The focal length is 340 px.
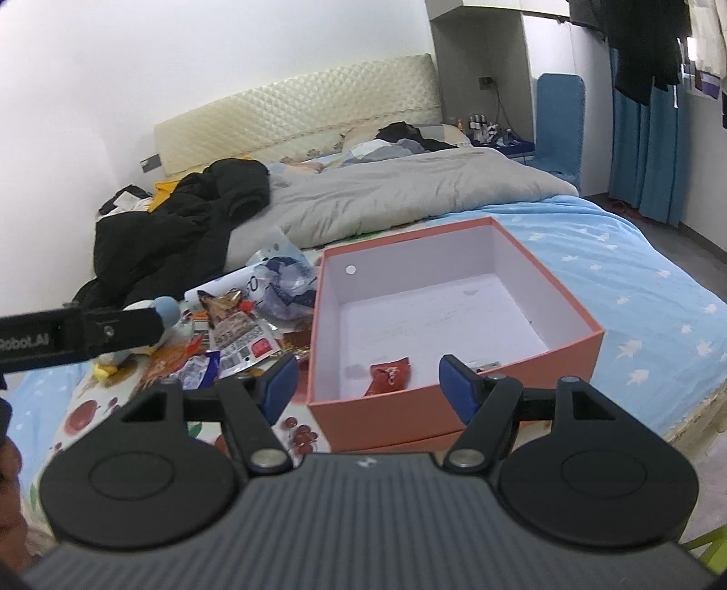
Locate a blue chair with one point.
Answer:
[559, 122]

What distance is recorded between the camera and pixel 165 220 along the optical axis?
771 millimetres

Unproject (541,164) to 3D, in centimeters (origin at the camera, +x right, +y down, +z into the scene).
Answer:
(93.1, -63.0, 158.2)

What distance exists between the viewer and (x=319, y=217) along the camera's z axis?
85.4cm

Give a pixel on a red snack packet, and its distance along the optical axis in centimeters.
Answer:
(388, 375), 42.6 centimeters

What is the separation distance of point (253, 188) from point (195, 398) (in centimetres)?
86.6

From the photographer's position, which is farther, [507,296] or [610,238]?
[610,238]

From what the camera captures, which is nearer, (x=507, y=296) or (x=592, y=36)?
(x=507, y=296)

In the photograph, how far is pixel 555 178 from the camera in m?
0.855

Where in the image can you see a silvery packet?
(483,364)

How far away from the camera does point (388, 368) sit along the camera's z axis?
0.438 m

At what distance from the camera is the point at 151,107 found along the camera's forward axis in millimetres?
1658

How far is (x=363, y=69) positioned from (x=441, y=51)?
512 millimetres

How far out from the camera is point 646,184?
5.078ft

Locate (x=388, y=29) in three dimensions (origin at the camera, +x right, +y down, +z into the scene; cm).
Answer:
(11.5, -157.5, 167.5)

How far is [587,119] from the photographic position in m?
1.630

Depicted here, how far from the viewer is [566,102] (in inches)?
51.41

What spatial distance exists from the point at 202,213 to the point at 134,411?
941 millimetres

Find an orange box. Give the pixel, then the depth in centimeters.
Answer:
(386, 424), 30.2 centimeters

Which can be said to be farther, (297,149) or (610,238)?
(297,149)

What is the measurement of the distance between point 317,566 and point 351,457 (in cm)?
2.5
